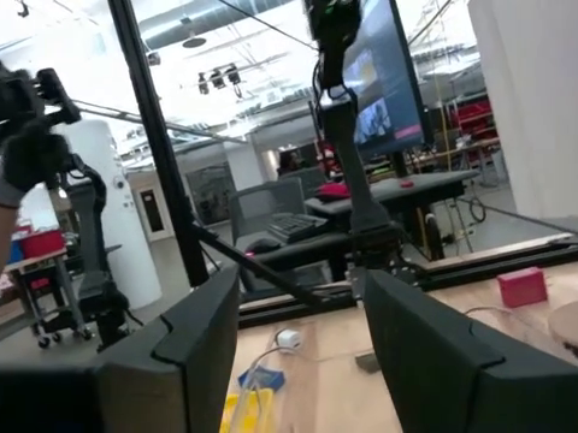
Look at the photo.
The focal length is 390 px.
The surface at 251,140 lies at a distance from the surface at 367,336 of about 474.7 centimetres.
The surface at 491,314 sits 60.9 centimetres from the camera.
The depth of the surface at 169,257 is 489.9 centimetres.
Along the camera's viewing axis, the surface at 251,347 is 71.4 centimetres out.
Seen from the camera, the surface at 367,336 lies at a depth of 64.0 centimetres.
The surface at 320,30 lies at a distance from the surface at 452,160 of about 512.8 centimetres.
